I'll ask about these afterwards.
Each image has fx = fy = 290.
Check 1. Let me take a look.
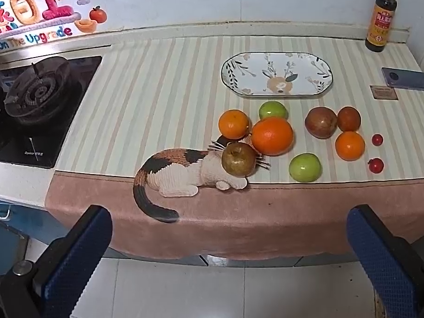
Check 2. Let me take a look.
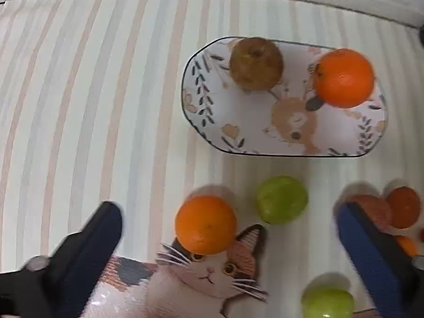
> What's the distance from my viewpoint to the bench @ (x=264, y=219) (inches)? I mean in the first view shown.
Around 19 inches
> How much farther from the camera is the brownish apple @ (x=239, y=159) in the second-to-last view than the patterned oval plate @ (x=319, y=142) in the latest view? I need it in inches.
7 inches
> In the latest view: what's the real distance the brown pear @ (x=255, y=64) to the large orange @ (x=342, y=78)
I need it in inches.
Around 4 inches
